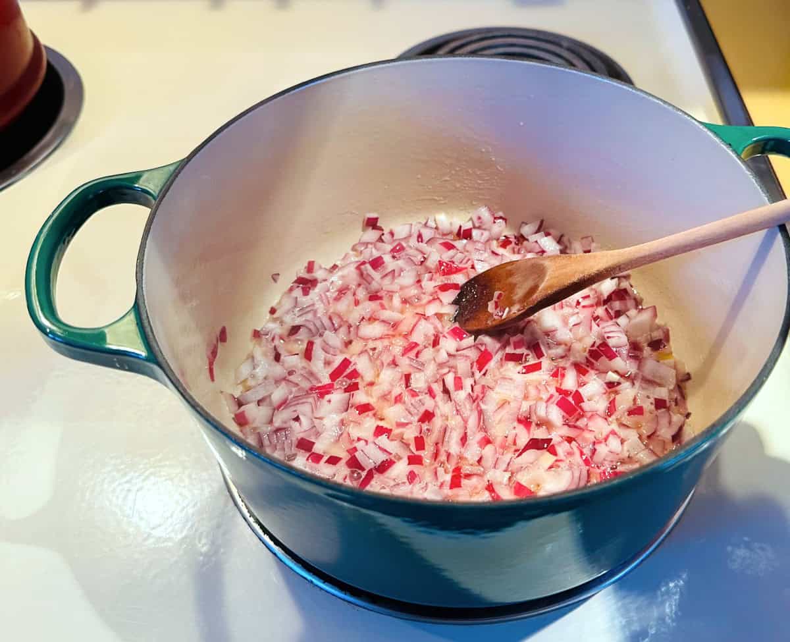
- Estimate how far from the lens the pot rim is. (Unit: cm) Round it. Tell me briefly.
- The depth of the pot rim is 38 cm.
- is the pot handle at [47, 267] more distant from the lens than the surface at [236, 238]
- no
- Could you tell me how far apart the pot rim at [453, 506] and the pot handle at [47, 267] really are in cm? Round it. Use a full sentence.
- A straight line from the pot rim at [453, 506] to the pot handle at [47, 267] would be 21 cm long.
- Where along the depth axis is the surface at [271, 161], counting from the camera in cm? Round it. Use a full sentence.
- From where the picture was taken, the surface at [271, 161] is about 58 cm away.
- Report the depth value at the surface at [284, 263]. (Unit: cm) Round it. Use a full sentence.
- The z-distance from the camera to the surface at [284, 263] is 63 cm.
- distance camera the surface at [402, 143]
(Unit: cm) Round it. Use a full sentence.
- The range from the camera to the surface at [402, 143] is 61 cm.
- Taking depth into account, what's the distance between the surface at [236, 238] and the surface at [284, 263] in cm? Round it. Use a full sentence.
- Measured in 3D, the distance from the surface at [236, 238] to the surface at [284, 263] is 5 cm.
